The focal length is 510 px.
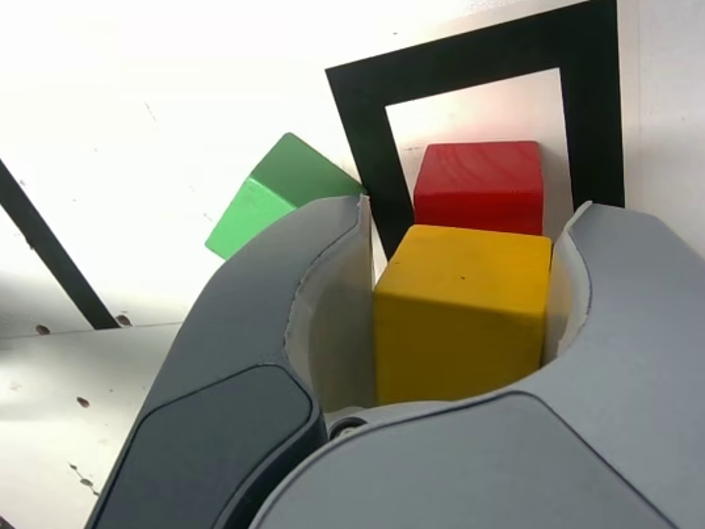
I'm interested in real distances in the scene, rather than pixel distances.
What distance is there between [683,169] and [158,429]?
187 mm

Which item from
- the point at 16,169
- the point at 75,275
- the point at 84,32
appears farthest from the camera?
the point at 75,275

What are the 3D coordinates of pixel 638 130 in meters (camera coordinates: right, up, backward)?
(0.099, 0.046, -0.172)

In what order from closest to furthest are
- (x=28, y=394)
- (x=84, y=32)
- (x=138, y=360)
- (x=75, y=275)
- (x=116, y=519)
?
1. (x=116, y=519)
2. (x=84, y=32)
3. (x=75, y=275)
4. (x=138, y=360)
5. (x=28, y=394)

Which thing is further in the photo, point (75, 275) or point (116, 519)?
point (75, 275)

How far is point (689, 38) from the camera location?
0.153 meters

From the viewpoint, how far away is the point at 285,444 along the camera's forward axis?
65 mm

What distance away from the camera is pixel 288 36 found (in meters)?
0.181

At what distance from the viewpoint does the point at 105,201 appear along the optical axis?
0.811ft

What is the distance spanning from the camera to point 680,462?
0.053 metres

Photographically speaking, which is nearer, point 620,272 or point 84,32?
point 620,272

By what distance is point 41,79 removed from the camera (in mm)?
215

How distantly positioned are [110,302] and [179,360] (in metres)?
0.238

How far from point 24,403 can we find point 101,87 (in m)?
0.279

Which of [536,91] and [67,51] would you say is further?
[67,51]

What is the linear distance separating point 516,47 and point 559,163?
45mm

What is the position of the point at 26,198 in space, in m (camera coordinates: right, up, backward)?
(-0.163, 0.033, -0.258)

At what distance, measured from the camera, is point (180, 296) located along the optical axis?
27.4 cm

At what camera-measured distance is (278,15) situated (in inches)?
7.00

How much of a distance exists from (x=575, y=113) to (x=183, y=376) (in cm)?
15.7

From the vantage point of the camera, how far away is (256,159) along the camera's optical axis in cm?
21.4

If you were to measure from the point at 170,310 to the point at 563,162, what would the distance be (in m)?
0.212

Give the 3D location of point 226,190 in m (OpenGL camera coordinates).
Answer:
(-0.056, 0.033, -0.227)
